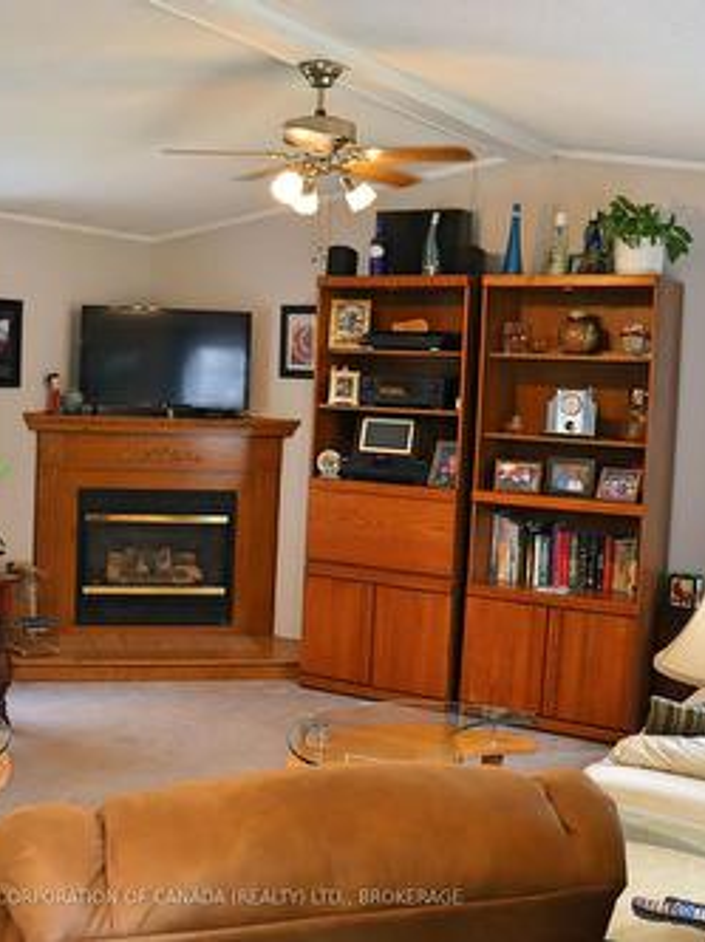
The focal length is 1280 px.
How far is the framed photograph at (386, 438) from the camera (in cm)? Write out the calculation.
Opposite edges: (358, 434), (415, 437)
Real size ≈ 27.3 cm
Apparent size = √((415 - 358)² + (437 - 434)²) = 57 px
Depth = focal length · real size / apparent size = 1280 · 27.3 / 57 = 613.1 cm
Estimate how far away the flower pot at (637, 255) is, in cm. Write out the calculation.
Opposite edges: (613, 257), (666, 257)
Real size ≈ 21.9 cm
Apparent size = 666 - 613 = 53 px
Depth = focal length · real size / apparent size = 1280 · 21.9 / 53 = 528.9 cm
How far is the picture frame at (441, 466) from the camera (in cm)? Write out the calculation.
Opposite edges: (448, 440), (441, 487)
Real size ≈ 22.3 cm
Apparent size = √((448 - 441)² + (487 - 440)²) = 48 px
Depth = focal length · real size / apparent size = 1280 · 22.3 / 48 = 594.7 cm
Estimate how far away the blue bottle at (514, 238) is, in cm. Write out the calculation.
Opposite edges: (514, 203), (513, 274)
Real size ≈ 32.0 cm
Apparent size = √((514 - 513)² + (274 - 203)²) = 71 px
Depth = focal length · real size / apparent size = 1280 · 32.0 / 71 = 576.9 cm
